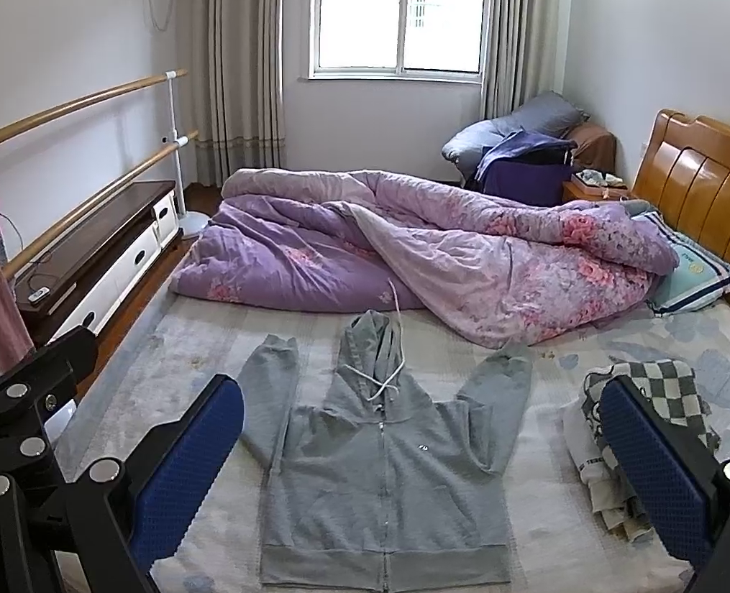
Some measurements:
How far off is the surface at (478, 175) from the surface at (595, 168)? -> approx 0.8 m
Tell me the distance from the viewpoint to the surface at (557, 18). -> That's 2.9 m.
Need to know the nearer one: the surface at (644, 188) or the surface at (478, 175). -> The surface at (644, 188) is in front.
Which sits further from the lens, the surface at (201, 51) or the surface at (595, 168)? -> The surface at (201, 51) is farther.
need distance the surface at (201, 51) to the surface at (362, 39) -> Somewhere around 1.3 m.
